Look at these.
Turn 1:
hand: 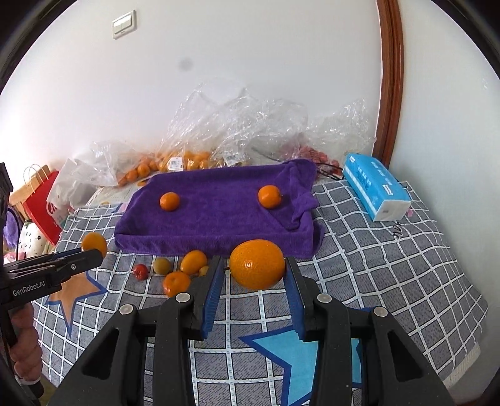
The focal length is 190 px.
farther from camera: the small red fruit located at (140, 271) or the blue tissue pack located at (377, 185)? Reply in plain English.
It would be the blue tissue pack.
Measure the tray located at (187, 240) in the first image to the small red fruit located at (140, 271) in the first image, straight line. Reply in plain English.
approx 9.1 cm
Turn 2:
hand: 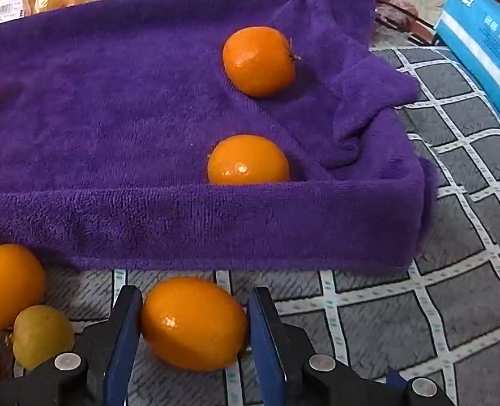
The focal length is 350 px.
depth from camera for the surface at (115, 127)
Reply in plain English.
Estimated at 17.9 cm.
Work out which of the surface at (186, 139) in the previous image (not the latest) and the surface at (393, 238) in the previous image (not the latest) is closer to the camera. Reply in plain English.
The surface at (393, 238) in the previous image (not the latest) sits closer.
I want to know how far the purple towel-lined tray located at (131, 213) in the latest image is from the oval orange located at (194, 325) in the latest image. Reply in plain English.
4.5 cm
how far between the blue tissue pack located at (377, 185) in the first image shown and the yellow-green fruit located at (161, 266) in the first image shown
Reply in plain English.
Roughly 37.5 cm.
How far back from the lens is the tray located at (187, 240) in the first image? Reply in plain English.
I'd estimate 26.6 cm.
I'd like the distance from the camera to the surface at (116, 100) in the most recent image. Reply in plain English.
19.4 cm or so.
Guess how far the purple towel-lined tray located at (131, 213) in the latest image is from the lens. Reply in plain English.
Roughly 11.6 cm.
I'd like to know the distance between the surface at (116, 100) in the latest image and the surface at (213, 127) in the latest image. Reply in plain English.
About 6.7 cm apart.
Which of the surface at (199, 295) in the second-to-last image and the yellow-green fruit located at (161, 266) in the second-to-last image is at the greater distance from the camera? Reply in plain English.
It would be the yellow-green fruit located at (161, 266) in the second-to-last image.
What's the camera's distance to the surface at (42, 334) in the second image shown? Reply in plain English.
Its depth is about 9.9 cm.
